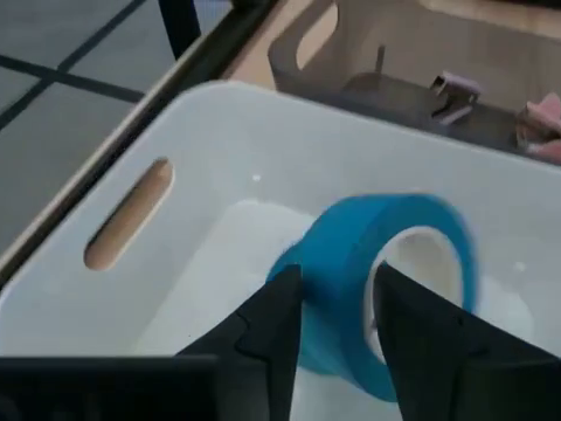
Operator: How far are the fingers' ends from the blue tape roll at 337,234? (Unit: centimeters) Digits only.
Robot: 1.5
